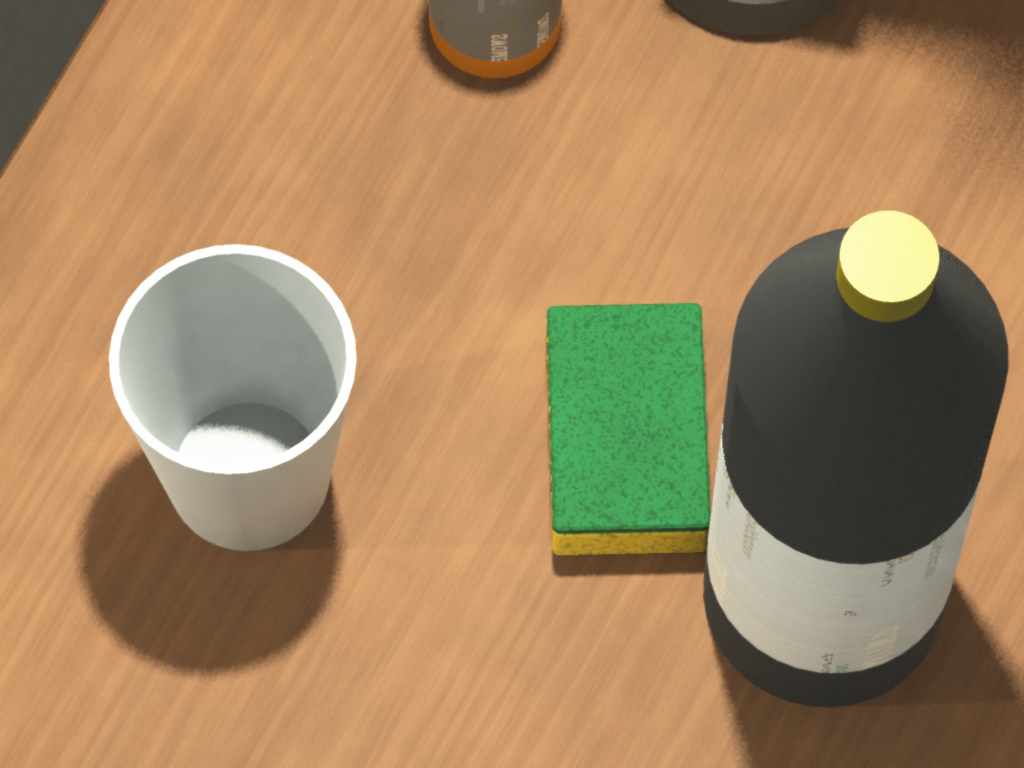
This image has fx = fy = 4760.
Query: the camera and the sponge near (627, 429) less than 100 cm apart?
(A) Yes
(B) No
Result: B
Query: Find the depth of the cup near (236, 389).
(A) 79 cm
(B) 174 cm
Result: B
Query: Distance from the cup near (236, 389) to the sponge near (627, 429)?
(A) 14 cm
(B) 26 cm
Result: A
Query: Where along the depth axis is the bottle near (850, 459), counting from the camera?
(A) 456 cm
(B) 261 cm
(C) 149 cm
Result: C
